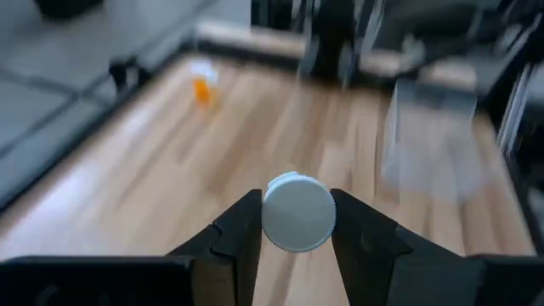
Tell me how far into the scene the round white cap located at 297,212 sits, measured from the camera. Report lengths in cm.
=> Somewhere near 10cm.
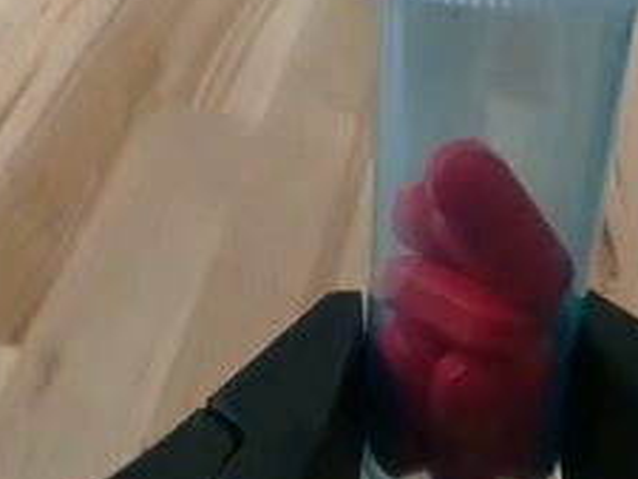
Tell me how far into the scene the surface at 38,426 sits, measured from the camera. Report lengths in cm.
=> Somewhere near 27cm.
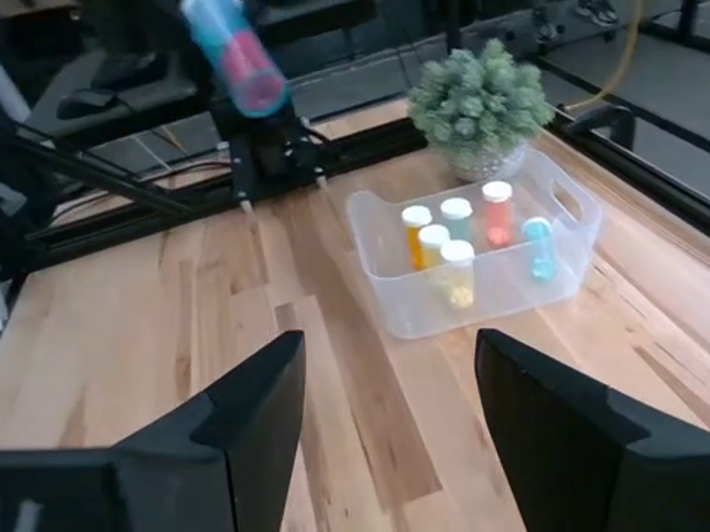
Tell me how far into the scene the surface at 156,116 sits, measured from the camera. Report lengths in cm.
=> Somewhere near 90cm.
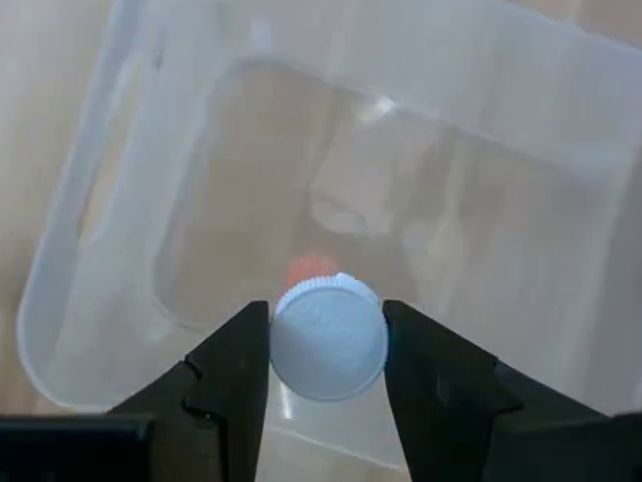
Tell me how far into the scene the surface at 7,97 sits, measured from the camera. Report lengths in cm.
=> Somewhere near 19cm.
